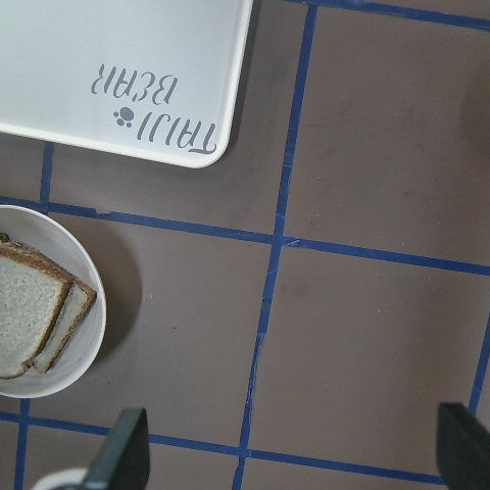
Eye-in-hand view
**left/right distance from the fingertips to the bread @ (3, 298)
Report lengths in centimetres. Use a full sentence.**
Compared with the fingertips, the bread @ (3, 298) sits off to the side by 26.2 cm to the left.

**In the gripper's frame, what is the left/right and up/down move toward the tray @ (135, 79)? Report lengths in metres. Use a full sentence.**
The alignment correction needed for the tray @ (135, 79) in the gripper's own frame is 0.132 m to the left and 0.194 m up.

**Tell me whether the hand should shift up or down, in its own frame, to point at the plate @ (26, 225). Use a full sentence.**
In the tool frame, pointing straight at the plate @ (26, 225) requires the gripper to move up.

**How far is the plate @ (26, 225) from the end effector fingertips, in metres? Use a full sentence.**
The Euclidean distance from the gripper fingertips to the plate @ (26, 225) is 0.420 m.

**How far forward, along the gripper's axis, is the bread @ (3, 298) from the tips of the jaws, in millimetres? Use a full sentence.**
Moving straight along its axis, the tool tip reaches the level of the bread @ (3, 298) after 308 mm.

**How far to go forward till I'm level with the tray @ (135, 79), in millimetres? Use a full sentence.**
Along where the gripper points, the separation between its tips and the tray @ (135, 79) is 331 mm.

